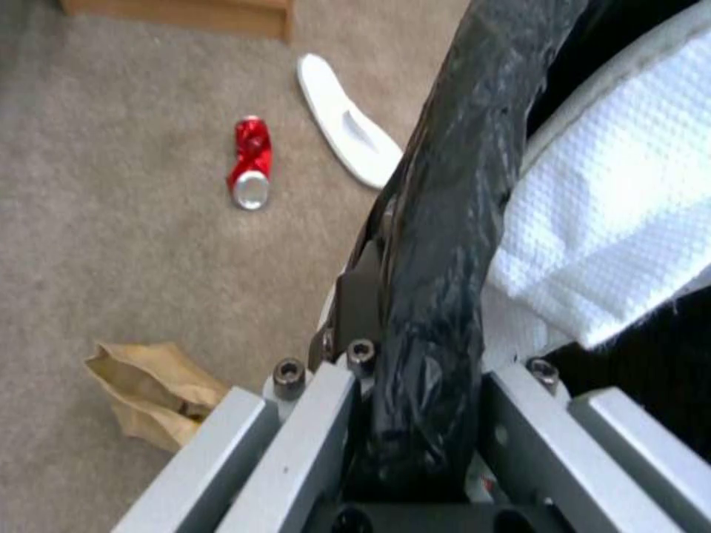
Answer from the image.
- the surface at x=26, y=283 depth (from camera) (centimetres): 44.5
- nearer the camera, the surface at x=290, y=151 or the surface at x=218, y=383: surface at x=218, y=383
- the surface at x=121, y=488 range from camera (centimetres): 38.8
- measured depth of the surface at x=326, y=193 (centimetres): 61.5
- the surface at x=25, y=244 distance to camera (centimetres): 46.2
